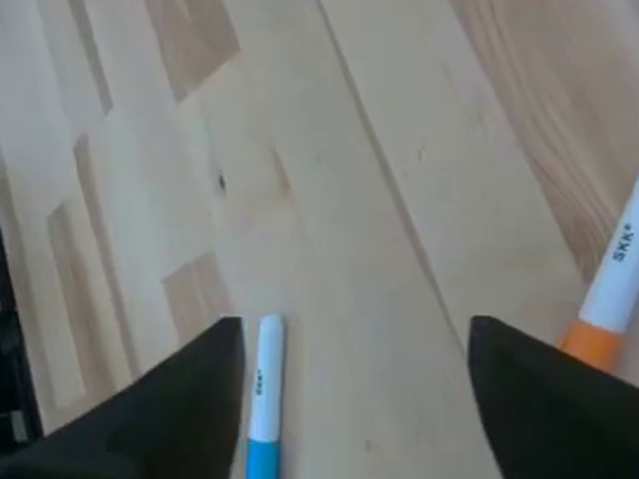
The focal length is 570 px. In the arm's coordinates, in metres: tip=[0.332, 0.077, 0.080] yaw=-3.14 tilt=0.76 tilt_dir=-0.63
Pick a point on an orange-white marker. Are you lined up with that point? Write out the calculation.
Orange-white marker: pixel (591, 342)
Going straight down, the gripper lands at: (500, 311)
Error right in the image ≈ 0.026 m
Error up in the image ≈ -0.008 m
Image right, in the arm's axes = (cos(yaw), sin(yaw)) = (cos(-3.14), sin(-3.14)) = (-1.000, -0.002)
Image up, in the arm's axes = (-sin(yaw), cos(yaw)) = (0.002, -1.000)
Move = error right · image right + error up · image up = 0.026 · (-1.000, -0.002) + (-0.008) · (0.002, -1.000) = (-0.026, 0.008) m
Goal = tip + move = (0.332, 0.077) + (-0.026, 0.008) = (0.306, 0.085) m
Distance to move = √((-0.026)² + 0.008²) = 0.027 m
Lined up (within 0.02 m)? 0.027 ≥ 0.02, so no
